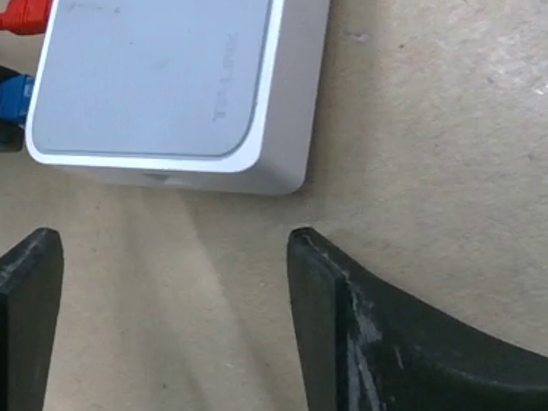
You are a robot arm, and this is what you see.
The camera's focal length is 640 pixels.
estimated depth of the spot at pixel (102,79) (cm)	14.3
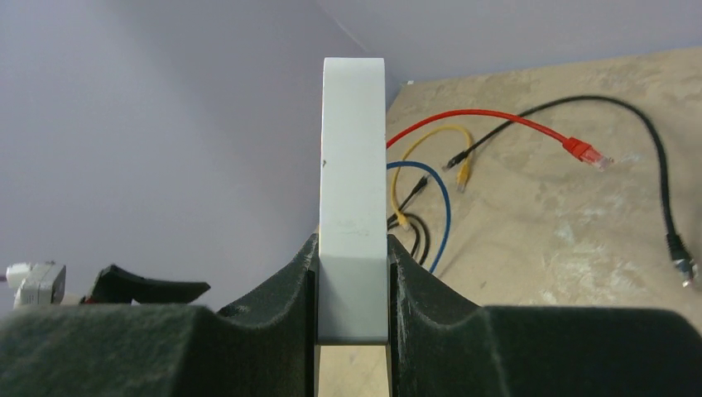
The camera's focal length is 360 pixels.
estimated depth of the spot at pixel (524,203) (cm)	44.2
